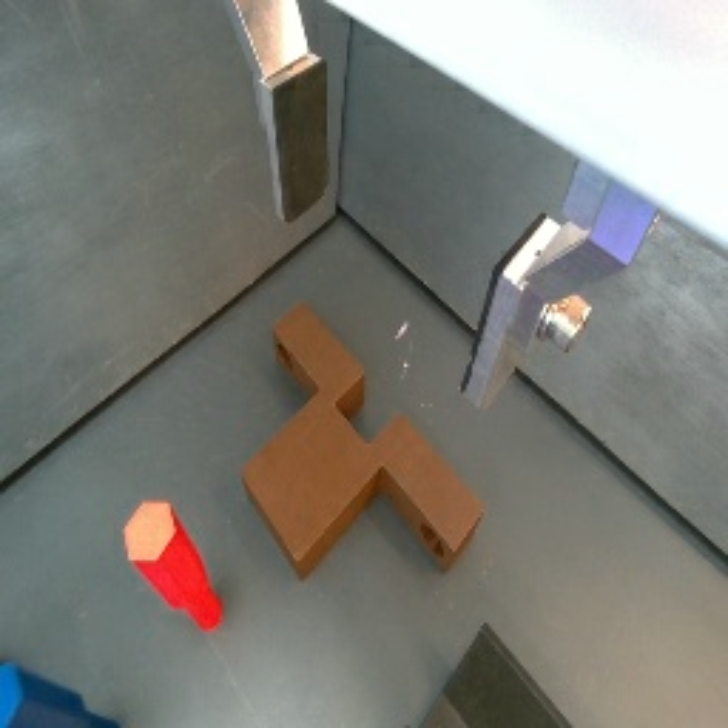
<question>The point at (664,308) and the point at (356,160): which one is nearer to the camera?</question>
<answer>the point at (664,308)</answer>
<question>The point at (453,385) and the point at (243,573): which one is nearer to the camera?</question>
<answer>the point at (243,573)</answer>
<question>The point at (143,143) and the point at (35,618): which one is nearer to the camera?</question>
<answer>the point at (35,618)</answer>
